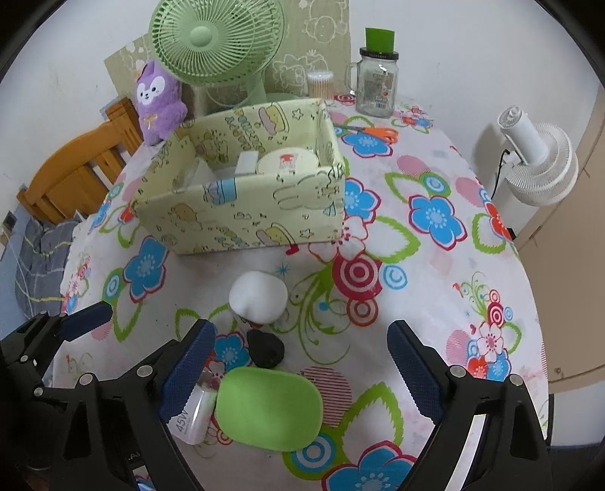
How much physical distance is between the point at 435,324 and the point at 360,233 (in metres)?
0.124

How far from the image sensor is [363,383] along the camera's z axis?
17.2 centimetres

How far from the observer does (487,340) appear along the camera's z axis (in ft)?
0.553

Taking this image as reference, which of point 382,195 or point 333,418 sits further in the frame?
point 382,195

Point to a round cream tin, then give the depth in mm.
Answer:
(287,161), 259 mm

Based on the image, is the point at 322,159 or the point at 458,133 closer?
the point at 322,159

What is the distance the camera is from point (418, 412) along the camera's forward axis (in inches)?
5.93

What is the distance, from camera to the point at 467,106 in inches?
16.79

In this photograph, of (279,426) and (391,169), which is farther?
(391,169)

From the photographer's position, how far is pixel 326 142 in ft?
0.637

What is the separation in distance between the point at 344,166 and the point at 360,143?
0.704 feet

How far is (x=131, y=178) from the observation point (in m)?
0.375

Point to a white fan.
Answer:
(536, 162)

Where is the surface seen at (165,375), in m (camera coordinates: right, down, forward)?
(-0.048, 0.042, 0.065)

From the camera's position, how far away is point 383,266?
22.3 cm

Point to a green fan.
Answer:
(215, 38)

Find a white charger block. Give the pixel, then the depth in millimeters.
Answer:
(190, 420), 143 millimeters

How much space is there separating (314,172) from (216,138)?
18.9 cm

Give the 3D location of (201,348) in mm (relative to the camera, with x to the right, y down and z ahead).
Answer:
(-45, 41, 94)

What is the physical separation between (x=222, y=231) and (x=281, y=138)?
6.05 inches

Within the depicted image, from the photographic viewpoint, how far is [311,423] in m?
0.153

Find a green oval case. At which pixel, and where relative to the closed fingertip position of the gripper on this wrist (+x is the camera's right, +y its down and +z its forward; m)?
(270, 407), offset (-0.026, 0.086, 0.033)

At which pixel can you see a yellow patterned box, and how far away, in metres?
(242, 215), 0.192 metres
